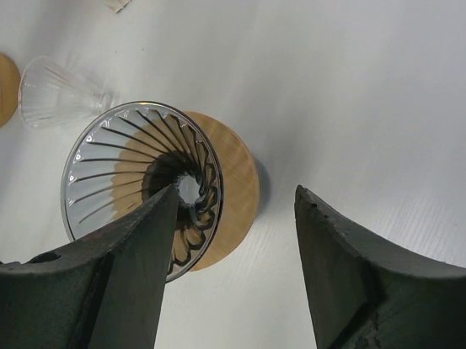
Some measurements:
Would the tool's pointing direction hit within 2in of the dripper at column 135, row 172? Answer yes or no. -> no
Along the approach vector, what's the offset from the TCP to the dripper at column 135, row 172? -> 6.6cm
